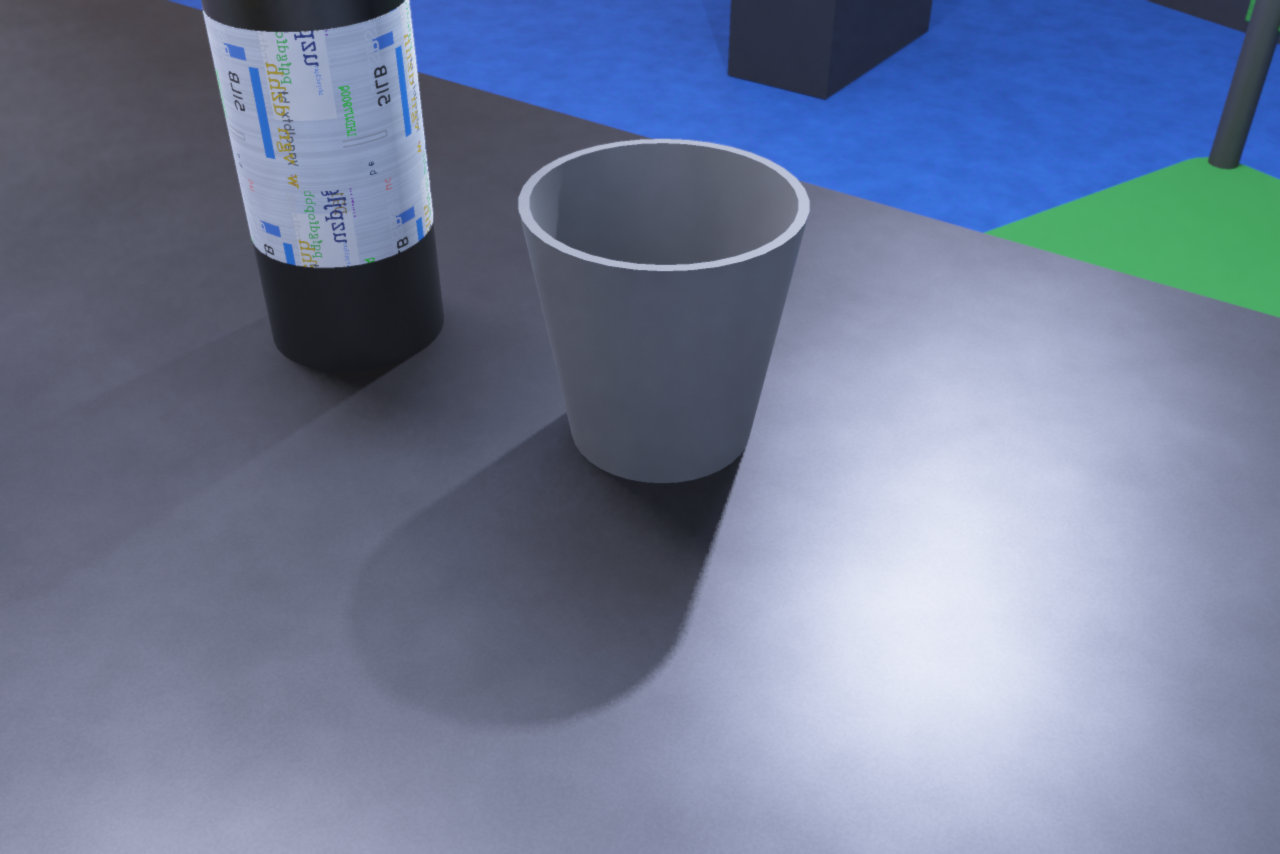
* **the cup at pixel (662, 328) compared to pixel (483, 125), nearer:** the cup at pixel (662, 328)
* **pixel (809, 241) compared to pixel (1108, 161), nearer:** pixel (809, 241)
* **pixel (565, 724) compared to pixel (340, 138), nearer:** pixel (565, 724)
* **pixel (911, 563) compared to pixel (845, 351), nearer:** pixel (911, 563)
* **dist pixel (1108, 161) to the cup at pixel (662, 328):** 218 centimeters
* **pixel (809, 241) to pixel (911, 563) straight line:** 19 centimeters
